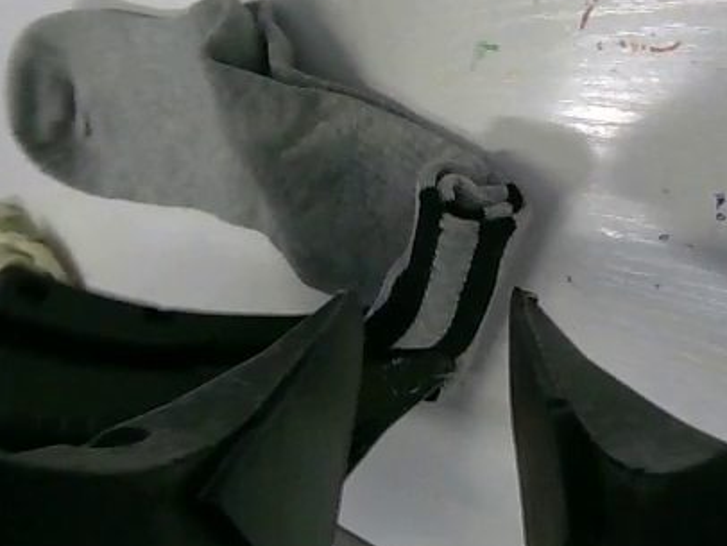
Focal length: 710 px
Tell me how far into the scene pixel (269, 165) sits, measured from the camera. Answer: 224 millimetres.
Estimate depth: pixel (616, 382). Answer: 95 millimetres.
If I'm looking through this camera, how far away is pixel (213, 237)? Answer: 311 millimetres.
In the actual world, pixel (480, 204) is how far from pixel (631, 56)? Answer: 49 millimetres.
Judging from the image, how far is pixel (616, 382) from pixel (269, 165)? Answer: 152 millimetres.
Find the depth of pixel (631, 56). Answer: 145 millimetres.
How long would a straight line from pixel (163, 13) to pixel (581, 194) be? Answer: 180 millimetres.
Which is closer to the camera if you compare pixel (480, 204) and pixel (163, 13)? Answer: Pixel (480, 204).
